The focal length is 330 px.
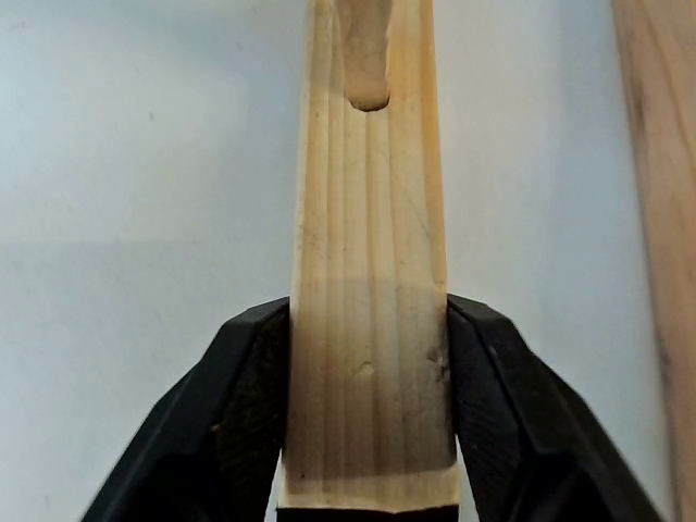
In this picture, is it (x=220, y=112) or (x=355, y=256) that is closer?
(x=355, y=256)

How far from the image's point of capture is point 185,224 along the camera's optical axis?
0.365ft

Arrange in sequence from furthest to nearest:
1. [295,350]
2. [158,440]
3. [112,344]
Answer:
1. [112,344]
2. [295,350]
3. [158,440]

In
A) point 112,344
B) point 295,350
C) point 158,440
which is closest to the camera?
point 158,440

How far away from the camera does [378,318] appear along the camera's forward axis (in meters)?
0.082

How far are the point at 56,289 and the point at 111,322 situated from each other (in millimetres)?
22

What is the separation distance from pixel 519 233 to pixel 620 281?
38mm

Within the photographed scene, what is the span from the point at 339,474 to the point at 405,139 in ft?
0.289

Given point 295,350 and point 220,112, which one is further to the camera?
point 220,112

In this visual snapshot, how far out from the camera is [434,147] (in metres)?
0.094

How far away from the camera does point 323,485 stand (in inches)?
2.93

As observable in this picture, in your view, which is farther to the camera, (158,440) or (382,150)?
(382,150)

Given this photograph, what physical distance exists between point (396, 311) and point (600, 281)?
78 millimetres

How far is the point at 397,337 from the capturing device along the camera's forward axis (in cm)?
8.0

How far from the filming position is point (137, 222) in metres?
0.111

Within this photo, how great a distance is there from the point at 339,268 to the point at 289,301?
0.016 metres

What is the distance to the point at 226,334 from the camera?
69 mm

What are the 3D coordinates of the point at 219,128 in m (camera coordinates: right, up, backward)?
(-0.050, 0.055, -0.119)

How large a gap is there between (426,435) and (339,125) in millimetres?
86

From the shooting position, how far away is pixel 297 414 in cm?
7.7

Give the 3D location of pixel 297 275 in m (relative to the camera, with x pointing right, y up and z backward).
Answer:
(-0.016, 0.002, -0.087)

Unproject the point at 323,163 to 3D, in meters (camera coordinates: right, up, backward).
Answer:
(-0.010, 0.034, -0.094)

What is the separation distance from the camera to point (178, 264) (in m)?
0.108
